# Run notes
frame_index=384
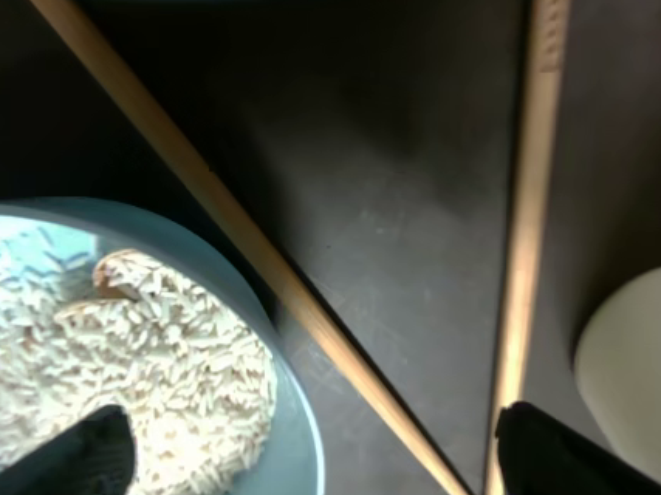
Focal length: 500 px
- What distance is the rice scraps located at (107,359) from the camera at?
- 13.8 cm
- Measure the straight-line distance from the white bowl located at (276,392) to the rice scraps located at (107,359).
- 4.9 cm
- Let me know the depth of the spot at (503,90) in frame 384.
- 12.5 cm
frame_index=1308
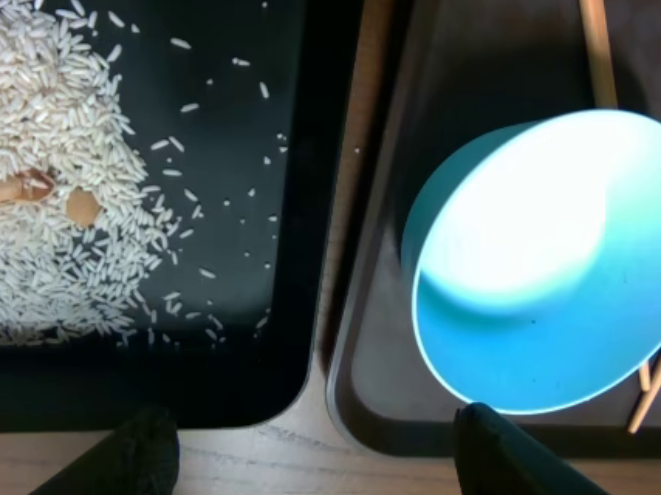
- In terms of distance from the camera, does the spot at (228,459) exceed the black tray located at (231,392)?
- yes
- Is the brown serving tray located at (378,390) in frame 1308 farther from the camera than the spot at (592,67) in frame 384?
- yes
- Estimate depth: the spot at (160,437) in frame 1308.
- 8.5 cm
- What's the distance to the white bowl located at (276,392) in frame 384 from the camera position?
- 14.6 cm
